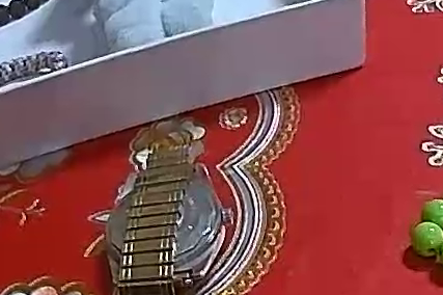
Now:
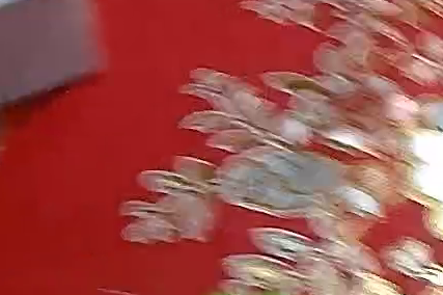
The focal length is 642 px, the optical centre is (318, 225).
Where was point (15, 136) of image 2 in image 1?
[306, 104]
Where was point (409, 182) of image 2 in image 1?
out of view
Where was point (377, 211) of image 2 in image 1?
out of view
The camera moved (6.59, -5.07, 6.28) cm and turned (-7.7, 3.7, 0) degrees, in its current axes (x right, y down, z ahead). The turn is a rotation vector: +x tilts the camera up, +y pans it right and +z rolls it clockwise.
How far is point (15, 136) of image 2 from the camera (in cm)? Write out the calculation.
In image 1: (306, 104)
Lens distortion: too large to triangulate
Depth by eye ≈ 16.0 cm
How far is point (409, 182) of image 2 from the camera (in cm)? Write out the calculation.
In image 1: out of view, so can't triangulate
Depth by eye ≈ 15.0 cm
